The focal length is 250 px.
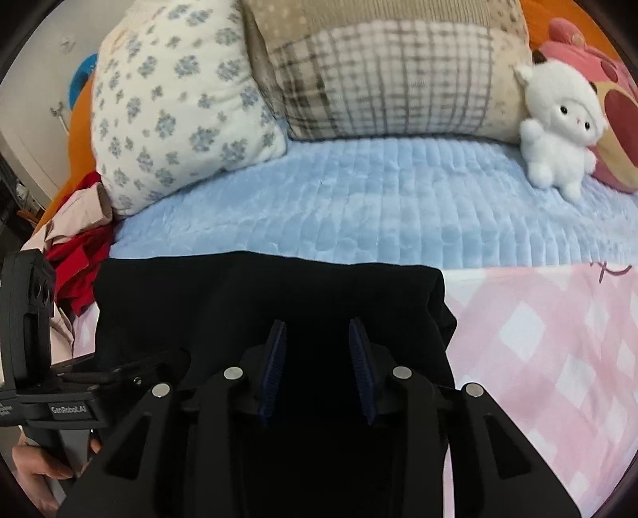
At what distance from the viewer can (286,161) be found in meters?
0.318

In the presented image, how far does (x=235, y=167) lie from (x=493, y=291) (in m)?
0.347

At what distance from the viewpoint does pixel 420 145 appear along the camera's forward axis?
268 mm

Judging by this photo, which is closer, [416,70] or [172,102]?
[416,70]

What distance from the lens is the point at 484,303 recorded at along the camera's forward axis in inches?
6.12

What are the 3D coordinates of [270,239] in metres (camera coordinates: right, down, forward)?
(-0.049, -0.026, 0.242)

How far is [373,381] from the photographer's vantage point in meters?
0.072

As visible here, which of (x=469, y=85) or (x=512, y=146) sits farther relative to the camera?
(x=512, y=146)

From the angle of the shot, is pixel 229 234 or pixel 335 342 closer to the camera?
pixel 335 342

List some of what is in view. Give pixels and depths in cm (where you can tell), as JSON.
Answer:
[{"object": "black garment", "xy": [259, 303]}, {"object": "light blue quilted cover", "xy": [359, 207], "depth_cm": 23.8}, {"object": "pink checked blanket", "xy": [538, 359]}, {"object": "white plush toy", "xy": [558, 132]}]

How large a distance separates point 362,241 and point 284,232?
0.080 metres

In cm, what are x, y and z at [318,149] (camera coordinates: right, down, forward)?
(-0.2, -16.3, 31.6)

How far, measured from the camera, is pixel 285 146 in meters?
0.329

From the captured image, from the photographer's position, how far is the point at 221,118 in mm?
267

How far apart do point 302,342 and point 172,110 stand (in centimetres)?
33.8

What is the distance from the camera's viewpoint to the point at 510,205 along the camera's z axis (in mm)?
198

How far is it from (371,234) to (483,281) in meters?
0.107

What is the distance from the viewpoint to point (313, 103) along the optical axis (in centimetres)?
25.4
